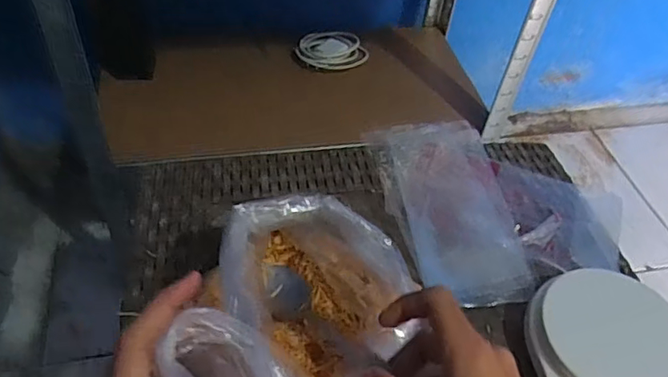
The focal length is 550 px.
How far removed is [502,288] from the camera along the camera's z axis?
47.3 centimetres

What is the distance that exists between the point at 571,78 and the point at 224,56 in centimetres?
81.6

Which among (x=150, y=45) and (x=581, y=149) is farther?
(x=581, y=149)

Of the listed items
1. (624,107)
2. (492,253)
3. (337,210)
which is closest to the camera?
(337,210)

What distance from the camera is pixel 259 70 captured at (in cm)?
93.8

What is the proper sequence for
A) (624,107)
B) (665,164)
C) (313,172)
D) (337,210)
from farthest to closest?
(624,107)
(665,164)
(313,172)
(337,210)

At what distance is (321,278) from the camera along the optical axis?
1.422 feet

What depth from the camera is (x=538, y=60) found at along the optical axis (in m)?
1.22

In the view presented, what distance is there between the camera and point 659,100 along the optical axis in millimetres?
1351

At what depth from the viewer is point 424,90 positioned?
90.3 centimetres

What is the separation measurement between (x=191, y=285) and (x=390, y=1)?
0.86m

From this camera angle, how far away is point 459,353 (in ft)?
0.92

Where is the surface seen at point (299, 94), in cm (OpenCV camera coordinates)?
(-5.9, -16.4, 95.3)

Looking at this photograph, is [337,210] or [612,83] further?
[612,83]

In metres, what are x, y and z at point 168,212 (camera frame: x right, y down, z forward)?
(-0.151, 0.022, 0.500)

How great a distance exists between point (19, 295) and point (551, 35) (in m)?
1.14

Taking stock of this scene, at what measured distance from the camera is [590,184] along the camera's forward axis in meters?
1.18

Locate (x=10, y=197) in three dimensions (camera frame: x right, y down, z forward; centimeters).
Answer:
(-58.3, 1.7, 98.5)

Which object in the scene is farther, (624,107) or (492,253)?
(624,107)

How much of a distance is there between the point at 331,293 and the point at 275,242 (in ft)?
0.21

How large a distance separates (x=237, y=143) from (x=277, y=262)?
0.54 m

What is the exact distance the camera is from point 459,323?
0.29 meters

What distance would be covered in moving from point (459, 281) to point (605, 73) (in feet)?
3.35
